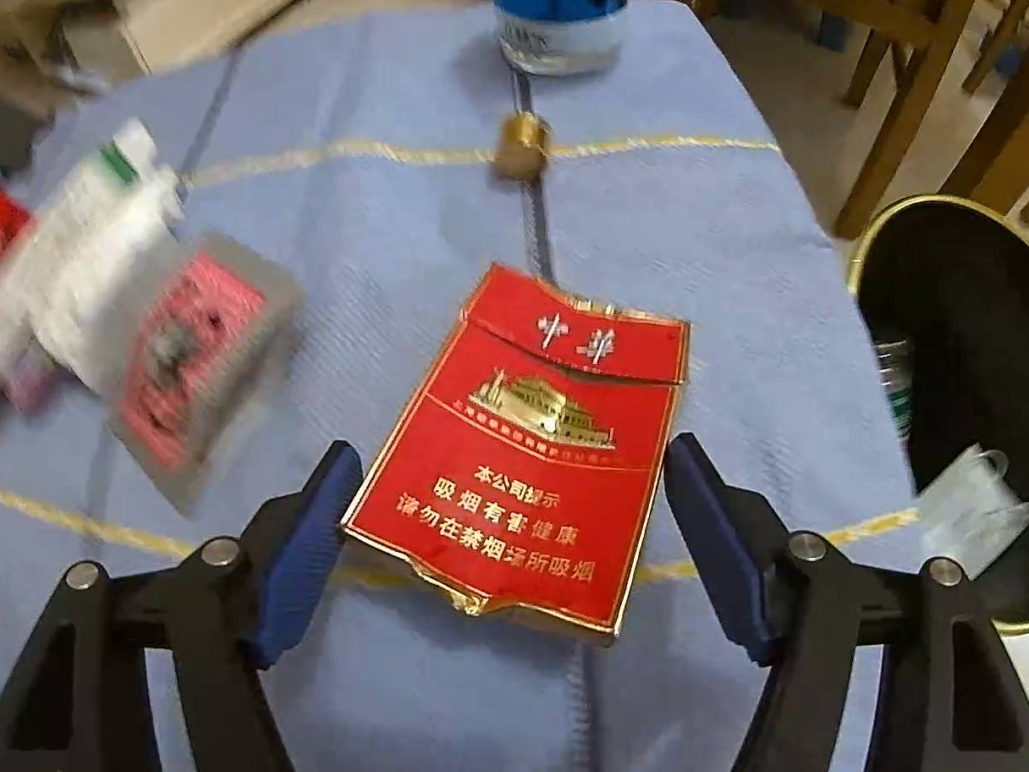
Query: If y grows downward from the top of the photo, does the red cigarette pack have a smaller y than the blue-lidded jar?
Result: no
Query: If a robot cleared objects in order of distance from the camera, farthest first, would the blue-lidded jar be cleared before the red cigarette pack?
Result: yes
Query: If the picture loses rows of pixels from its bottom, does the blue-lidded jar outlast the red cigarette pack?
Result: yes
